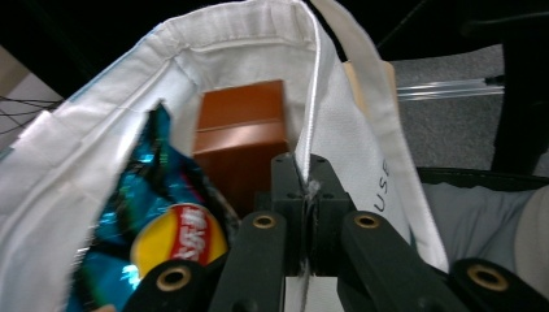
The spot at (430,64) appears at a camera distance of 1.29m.
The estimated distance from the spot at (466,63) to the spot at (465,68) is 0.04m.
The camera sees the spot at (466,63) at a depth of 1.24m.
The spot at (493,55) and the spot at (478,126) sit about 0.42m from each other.
